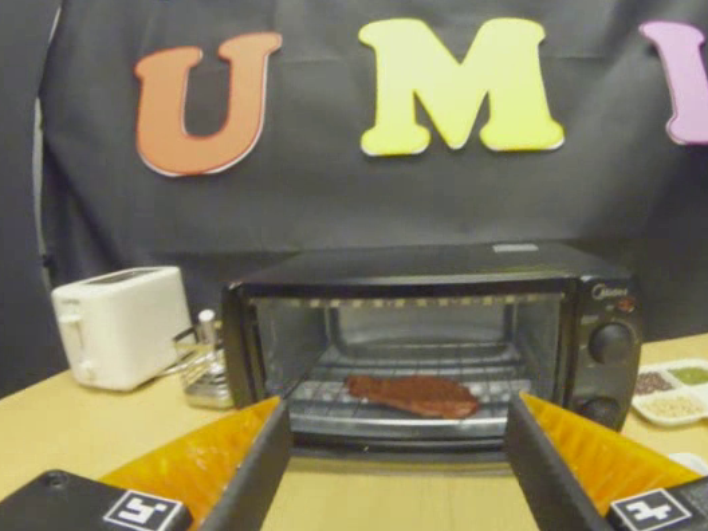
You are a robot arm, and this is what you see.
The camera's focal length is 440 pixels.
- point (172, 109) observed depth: 74.8 cm
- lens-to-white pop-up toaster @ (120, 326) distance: 51.1 cm
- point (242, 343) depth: 34.6 cm
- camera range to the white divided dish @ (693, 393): 35.7 cm
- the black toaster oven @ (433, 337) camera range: 52.0 cm
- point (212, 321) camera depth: 42.3 cm
